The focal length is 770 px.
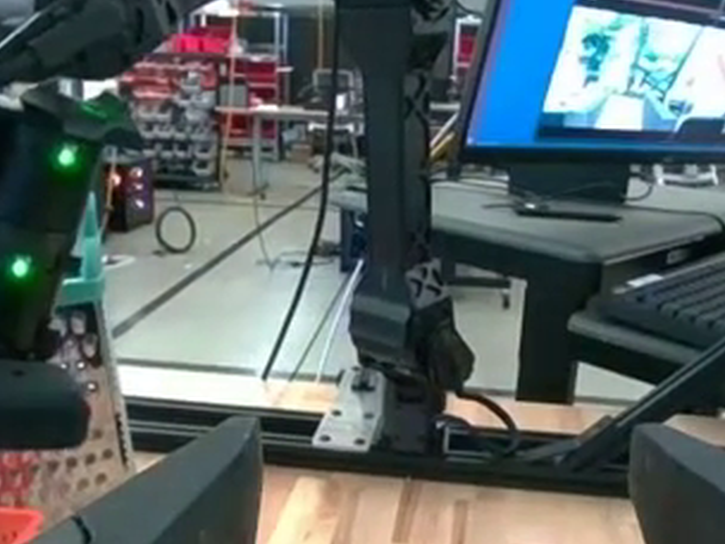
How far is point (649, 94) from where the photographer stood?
39.55 inches

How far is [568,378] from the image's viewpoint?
3.051 feet

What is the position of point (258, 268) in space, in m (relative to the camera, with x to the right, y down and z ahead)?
(-0.610, -0.015, 4.587)

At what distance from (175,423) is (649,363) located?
0.496m

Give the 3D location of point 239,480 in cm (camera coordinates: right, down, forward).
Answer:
(-1.5, 2.5, 9.2)

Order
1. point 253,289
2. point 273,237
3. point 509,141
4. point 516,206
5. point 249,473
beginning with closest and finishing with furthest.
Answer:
point 249,473
point 509,141
point 516,206
point 253,289
point 273,237

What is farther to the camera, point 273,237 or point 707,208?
point 273,237

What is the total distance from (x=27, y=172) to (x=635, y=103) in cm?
82.9

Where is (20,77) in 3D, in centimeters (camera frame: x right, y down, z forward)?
(-14.9, -8.4, 34.4)

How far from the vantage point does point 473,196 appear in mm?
1189

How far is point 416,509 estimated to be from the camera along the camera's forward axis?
59.9 cm

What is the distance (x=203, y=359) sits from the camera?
323.1cm

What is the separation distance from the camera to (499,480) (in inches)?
25.09

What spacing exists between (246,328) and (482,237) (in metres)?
2.756

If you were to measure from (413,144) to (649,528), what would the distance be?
0.498 m

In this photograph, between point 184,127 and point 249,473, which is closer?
point 249,473

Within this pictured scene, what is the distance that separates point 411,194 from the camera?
59.2 cm

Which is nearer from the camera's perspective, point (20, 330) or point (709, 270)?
point (20, 330)

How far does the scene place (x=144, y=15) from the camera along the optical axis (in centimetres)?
38.6

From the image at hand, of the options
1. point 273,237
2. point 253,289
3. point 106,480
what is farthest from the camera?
point 273,237

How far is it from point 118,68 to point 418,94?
0.253m

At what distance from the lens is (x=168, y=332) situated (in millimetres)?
3510

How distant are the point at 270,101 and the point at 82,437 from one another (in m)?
5.093
